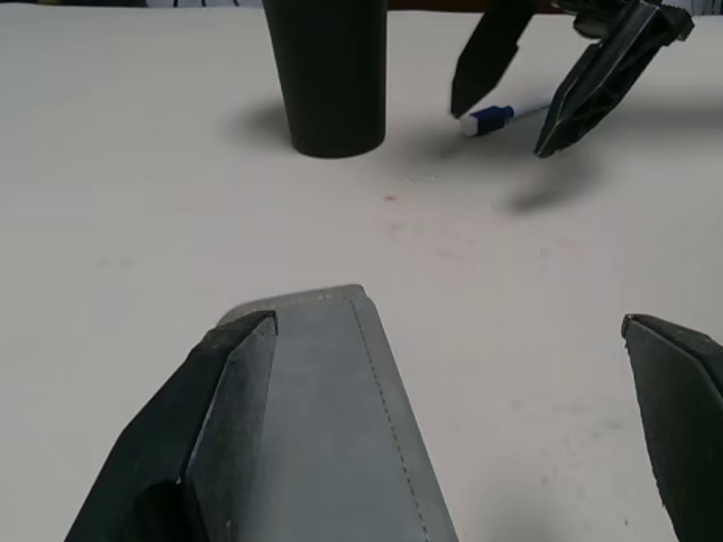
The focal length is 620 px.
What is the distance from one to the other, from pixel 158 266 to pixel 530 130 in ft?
0.780

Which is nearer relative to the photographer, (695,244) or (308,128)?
(695,244)

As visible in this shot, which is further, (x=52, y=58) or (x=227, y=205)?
(x=52, y=58)

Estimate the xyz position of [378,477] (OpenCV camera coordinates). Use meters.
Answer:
(0.005, 0.052, 0.156)

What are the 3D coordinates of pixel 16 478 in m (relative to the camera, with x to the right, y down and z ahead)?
(-0.108, 0.065, 0.196)

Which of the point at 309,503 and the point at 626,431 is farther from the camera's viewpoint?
the point at 626,431

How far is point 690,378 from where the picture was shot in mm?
92

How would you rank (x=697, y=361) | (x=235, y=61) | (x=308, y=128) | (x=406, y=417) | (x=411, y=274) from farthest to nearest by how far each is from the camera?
(x=235, y=61) → (x=308, y=128) → (x=411, y=274) → (x=406, y=417) → (x=697, y=361)

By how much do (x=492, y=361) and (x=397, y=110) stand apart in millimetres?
252

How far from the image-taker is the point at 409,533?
14.3 centimetres

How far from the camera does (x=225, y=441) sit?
0.092m

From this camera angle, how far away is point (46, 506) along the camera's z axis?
0.187 meters

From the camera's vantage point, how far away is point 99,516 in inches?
2.80

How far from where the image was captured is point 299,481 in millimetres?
156

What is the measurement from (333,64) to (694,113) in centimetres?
23.7

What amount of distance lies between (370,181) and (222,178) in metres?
0.087

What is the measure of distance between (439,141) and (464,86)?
0.174 ft

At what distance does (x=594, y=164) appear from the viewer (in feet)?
1.111

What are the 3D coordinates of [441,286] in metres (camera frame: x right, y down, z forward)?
(0.034, 0.007, 0.259)

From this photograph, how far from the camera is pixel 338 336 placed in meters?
0.199

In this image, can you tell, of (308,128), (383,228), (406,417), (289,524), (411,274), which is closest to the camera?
(289,524)

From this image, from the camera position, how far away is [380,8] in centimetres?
33.0

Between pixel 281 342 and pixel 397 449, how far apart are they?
56 millimetres
